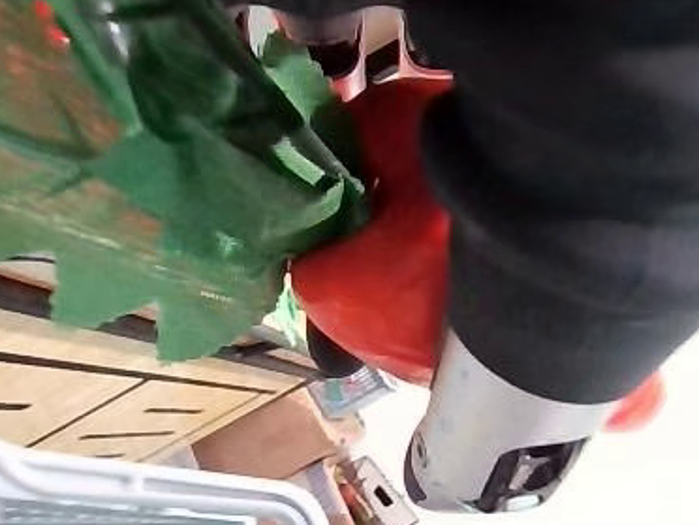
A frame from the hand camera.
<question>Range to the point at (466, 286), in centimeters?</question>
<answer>8.9 centimeters</answer>
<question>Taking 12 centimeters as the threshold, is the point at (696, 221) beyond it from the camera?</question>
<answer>nope</answer>
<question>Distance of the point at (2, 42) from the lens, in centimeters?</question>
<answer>10.4 centimeters</answer>
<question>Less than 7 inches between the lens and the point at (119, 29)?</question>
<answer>yep</answer>
